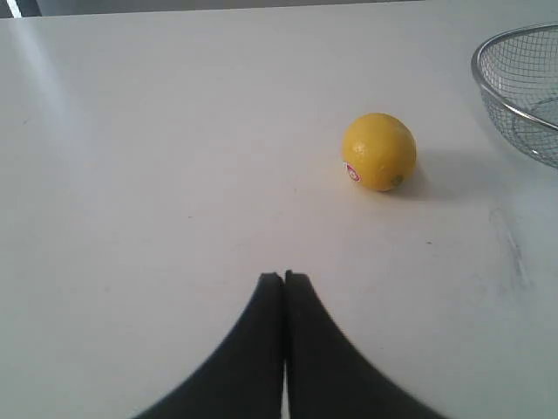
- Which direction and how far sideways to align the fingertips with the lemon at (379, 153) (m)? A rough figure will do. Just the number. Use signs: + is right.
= 0.07
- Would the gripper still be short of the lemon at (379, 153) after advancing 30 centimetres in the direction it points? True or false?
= false
